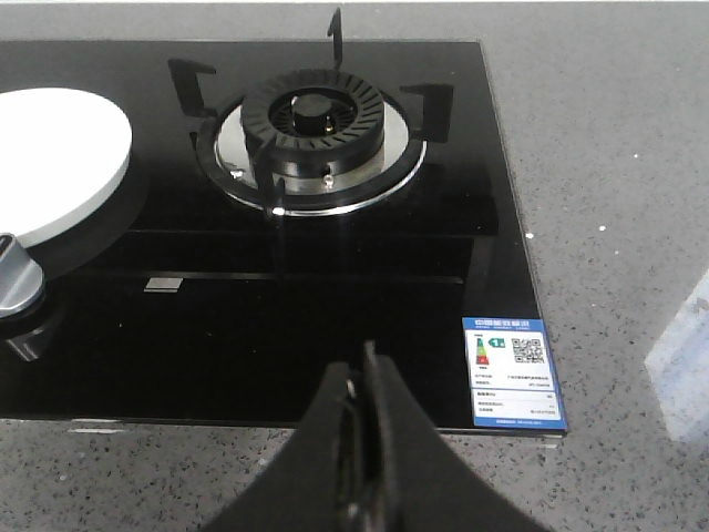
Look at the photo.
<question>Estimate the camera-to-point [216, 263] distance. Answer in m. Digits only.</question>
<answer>0.353</answer>
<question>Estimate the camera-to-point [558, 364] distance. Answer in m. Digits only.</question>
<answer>0.305</answer>
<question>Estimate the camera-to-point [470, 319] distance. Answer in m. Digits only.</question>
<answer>0.318</answer>
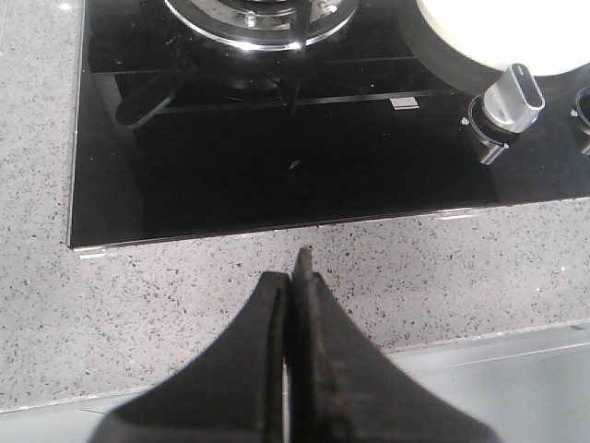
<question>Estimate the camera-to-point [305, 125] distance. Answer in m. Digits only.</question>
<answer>0.336</answer>
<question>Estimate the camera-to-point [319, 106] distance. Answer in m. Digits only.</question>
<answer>0.346</answer>
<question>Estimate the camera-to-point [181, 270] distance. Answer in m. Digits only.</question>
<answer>0.280</answer>
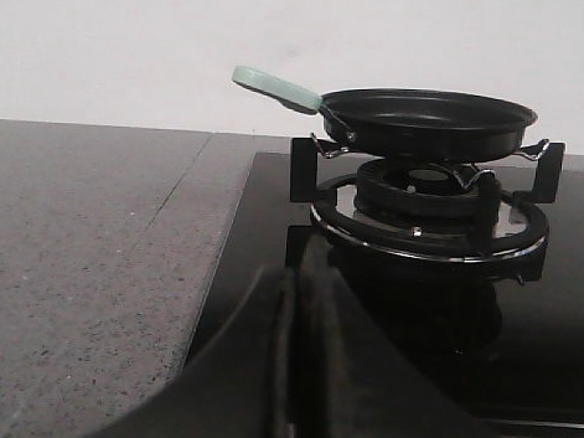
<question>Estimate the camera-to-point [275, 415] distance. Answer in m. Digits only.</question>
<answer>0.075</answer>
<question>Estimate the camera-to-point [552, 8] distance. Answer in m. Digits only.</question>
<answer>0.673</answer>
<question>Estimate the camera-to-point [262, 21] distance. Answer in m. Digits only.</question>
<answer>0.690</answer>
